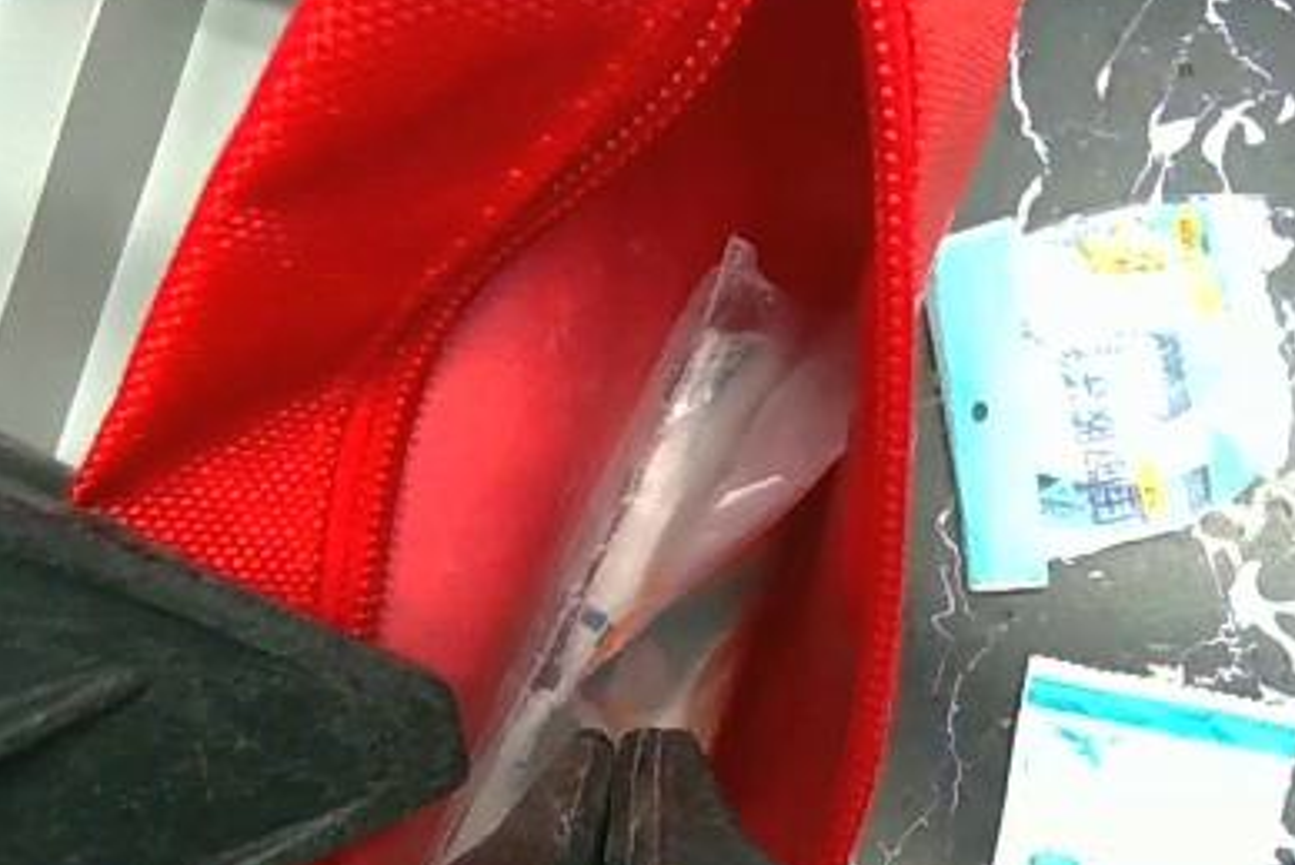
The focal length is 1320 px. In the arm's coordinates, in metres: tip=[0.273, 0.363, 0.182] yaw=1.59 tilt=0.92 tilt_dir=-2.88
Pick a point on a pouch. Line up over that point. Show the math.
Pouch: at (609, 35)
Going straight down, the gripper lands at: (843, 685)
Gap right in the image ~ 0.015 m, ignoring height (the point only appears left of the landing spot because of the viewpoint)
Gap up in the image ~ 0.060 m
Image right, in the arm's axes = (cos(yaw), sin(yaw)) = (cos(1.59), sin(1.59)) = (-0.019, 1.000)
Image up, in the arm's axes = (-sin(yaw), cos(yaw)) = (-1.000, -0.019)
Move = gap right * image right + gap up * image up = 0.015 * (-0.019, 1.000) + 0.060 * (-1.000, -0.019) = (-0.060, 0.014) m
New position = tip + move = (0.273, 0.363) + (-0.060, 0.014) = (0.213, 0.377) m
Distance to move = sqrt((-0.060)**2 + 0.014**2) = 0.062 m
Already lined up (within 0.02 m)? 0.062 >= 0.02, so no
